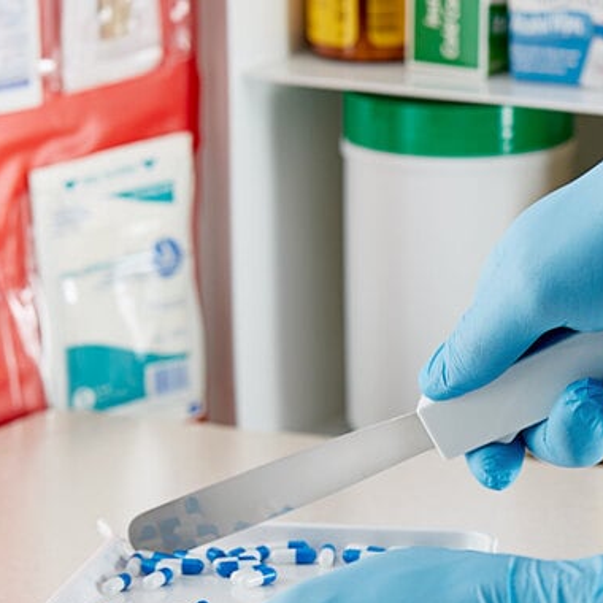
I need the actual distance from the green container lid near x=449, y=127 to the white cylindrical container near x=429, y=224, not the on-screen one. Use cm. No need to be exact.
Looks like 5 cm.
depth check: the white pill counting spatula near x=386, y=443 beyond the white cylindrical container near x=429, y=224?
nope
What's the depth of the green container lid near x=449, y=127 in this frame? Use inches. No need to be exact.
About 56 in.
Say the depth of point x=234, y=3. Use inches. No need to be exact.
Approximately 56 in.
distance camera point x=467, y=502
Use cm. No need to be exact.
Roughly 126 cm from the viewpoint.
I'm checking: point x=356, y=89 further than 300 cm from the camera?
nope
